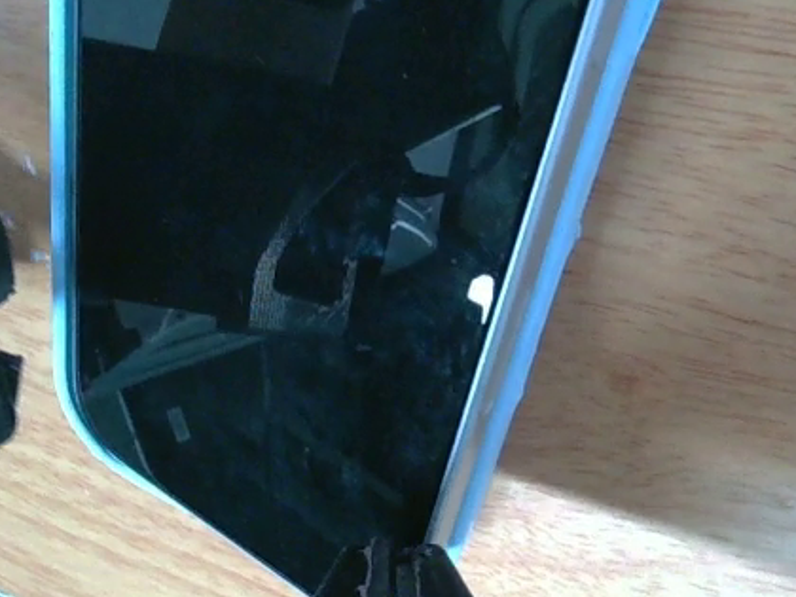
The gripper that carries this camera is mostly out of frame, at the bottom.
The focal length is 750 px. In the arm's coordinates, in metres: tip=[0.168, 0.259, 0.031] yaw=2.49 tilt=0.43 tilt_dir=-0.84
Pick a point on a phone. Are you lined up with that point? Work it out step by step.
Phone: pixel (338, 88)
Going straight down, the gripper lands at: (430, 527)
Error right in the image ≈ -0.013 m
Error up in the image ≈ 0.059 m
Image right, in the arm's axes = (cos(yaw), sin(yaw)) = (cos(2.49), sin(2.49)) = (-0.795, 0.606)
Image up, in the arm's axes = (-sin(yaw), cos(yaw)) = (-0.606, -0.795)
Move = error right * image right + error up * image up = -0.013 * (-0.795, 0.606) + 0.059 * (-0.606, -0.795) = (-0.025, -0.055) m
Goal = tip + move = (0.168, 0.259) + (-0.025, -0.055) = (0.143, 0.204) m
Length of the move = sqrt((-0.025)^2 + (-0.055)^2) = 0.060 m
Lined up (within 0.02 m)? 0.060 >= 0.02, so no
